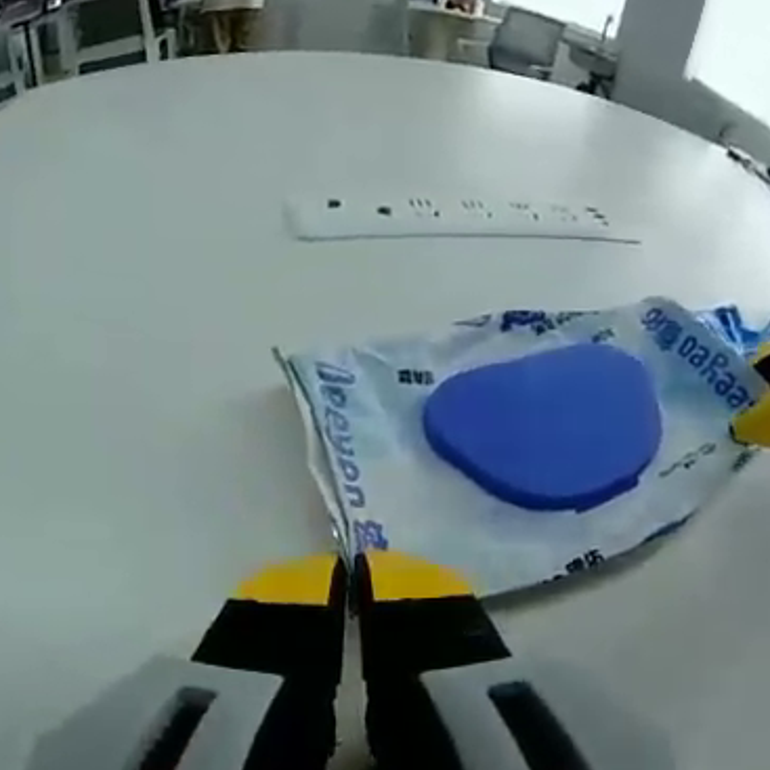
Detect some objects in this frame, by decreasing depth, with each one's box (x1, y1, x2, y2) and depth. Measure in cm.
gray office chair: [487, 6, 566, 80]; 210.1 cm
white power strip: [285, 197, 640, 243]; 26.5 cm

